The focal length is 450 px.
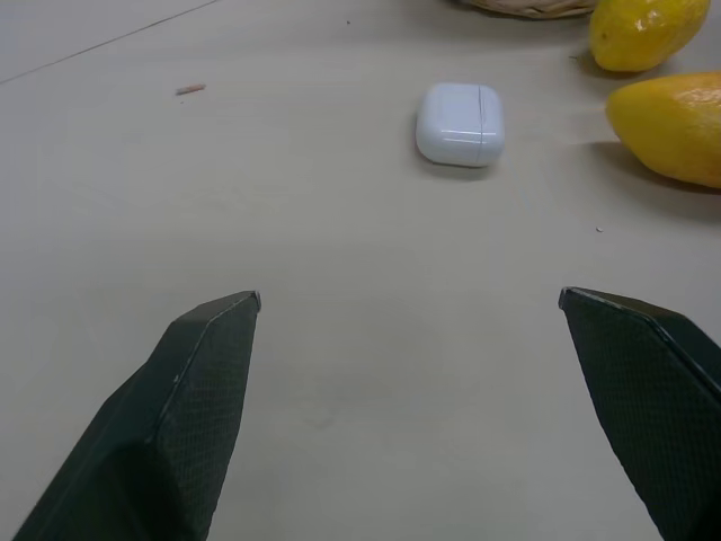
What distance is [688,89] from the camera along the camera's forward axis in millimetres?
197

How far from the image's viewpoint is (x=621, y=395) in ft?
0.258

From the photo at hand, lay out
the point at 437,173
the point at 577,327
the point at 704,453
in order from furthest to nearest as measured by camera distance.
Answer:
the point at 437,173 > the point at 577,327 > the point at 704,453

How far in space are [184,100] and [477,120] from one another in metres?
0.164

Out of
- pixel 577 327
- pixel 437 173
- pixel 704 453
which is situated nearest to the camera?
pixel 704 453

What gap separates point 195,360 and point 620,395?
73 millimetres

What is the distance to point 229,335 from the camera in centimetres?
8.1

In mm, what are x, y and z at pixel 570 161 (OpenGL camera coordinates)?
(103, 54, -216)

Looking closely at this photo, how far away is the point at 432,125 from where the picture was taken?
0.713ft

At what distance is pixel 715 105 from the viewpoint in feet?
0.624

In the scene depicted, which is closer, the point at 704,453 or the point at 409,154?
the point at 704,453

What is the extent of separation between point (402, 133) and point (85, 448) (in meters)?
0.203

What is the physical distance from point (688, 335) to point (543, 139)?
180 mm

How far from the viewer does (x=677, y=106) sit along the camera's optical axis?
0.198 m

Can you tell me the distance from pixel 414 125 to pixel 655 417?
0.629ft

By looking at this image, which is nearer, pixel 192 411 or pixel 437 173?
pixel 192 411

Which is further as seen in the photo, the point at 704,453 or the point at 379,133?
the point at 379,133

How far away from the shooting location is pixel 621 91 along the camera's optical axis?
0.222 metres

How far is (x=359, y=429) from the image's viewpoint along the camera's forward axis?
0.125 metres

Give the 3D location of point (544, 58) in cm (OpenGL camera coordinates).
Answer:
(11.3, 13.1, -27.0)

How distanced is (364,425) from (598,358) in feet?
0.218

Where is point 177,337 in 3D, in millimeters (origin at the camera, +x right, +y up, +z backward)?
(-29, -11, -71)

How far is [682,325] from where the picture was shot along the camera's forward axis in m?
0.072
